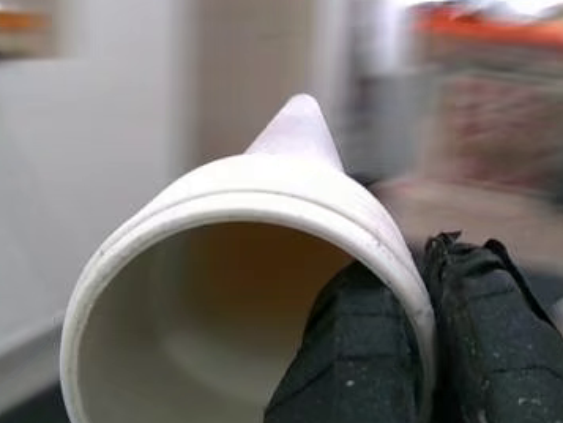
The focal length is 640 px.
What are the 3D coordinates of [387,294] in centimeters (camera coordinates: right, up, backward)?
(1.3, -1.0, -7.5)

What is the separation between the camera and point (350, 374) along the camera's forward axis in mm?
63

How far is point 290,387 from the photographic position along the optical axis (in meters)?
0.066

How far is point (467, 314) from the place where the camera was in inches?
2.78

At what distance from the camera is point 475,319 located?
0.069 meters

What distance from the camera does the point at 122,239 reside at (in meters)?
0.077

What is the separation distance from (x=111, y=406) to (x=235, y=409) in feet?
0.094

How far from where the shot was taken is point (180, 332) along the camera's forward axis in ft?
0.359

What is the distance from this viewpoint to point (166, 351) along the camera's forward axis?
0.344 feet

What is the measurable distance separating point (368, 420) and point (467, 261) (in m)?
0.031

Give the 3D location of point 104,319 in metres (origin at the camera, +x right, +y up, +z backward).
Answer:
(-0.023, -0.014, -0.087)

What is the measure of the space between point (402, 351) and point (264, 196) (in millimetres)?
24

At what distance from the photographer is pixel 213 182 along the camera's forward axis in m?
0.082

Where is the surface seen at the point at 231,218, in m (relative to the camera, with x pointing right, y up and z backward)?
(-0.006, -0.001, -0.075)

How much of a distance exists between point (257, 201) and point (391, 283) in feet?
0.061

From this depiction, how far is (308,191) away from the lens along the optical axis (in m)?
0.081
